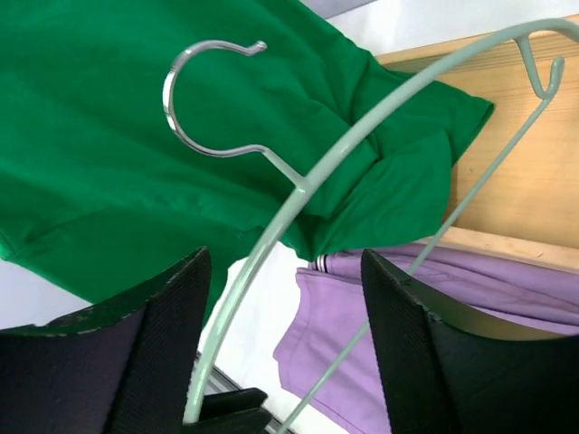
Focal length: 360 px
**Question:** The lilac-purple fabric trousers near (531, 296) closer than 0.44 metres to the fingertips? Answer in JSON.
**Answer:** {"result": true}

